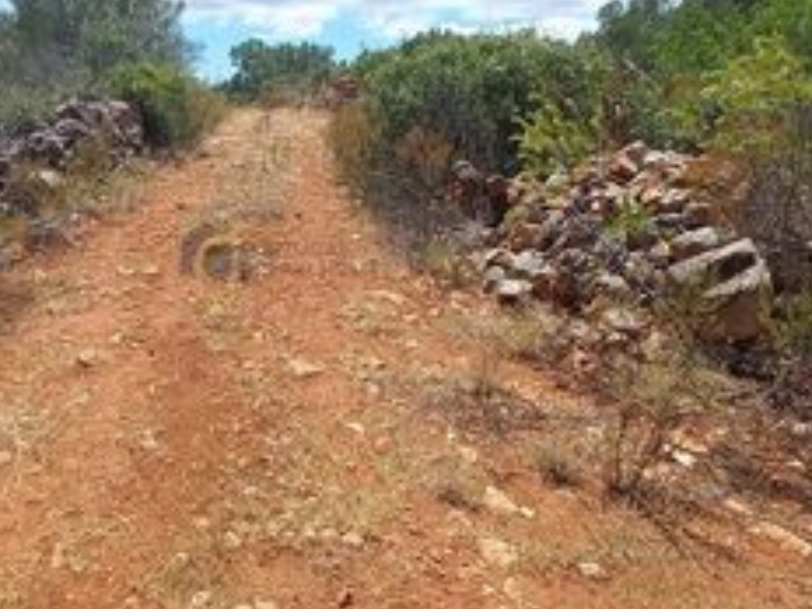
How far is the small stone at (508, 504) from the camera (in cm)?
391.2
